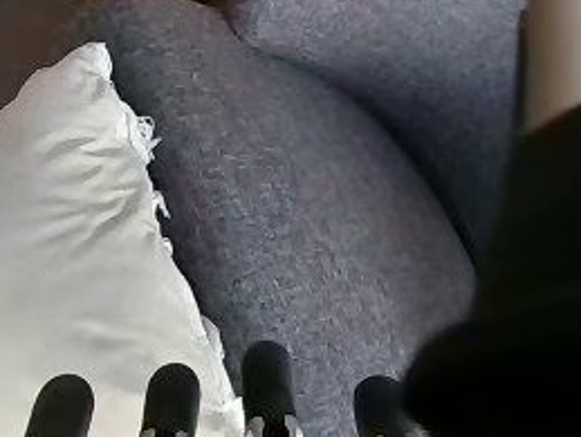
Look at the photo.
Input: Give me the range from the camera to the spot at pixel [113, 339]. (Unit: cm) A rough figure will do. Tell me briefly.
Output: Roughly 51 centimeters.
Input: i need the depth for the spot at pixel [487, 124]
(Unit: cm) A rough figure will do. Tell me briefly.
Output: 100 centimeters or so.
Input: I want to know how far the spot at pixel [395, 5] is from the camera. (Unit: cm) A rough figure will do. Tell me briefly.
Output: Approximately 89 centimeters.
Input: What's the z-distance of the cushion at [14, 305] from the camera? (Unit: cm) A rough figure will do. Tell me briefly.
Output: 52 centimeters or so.
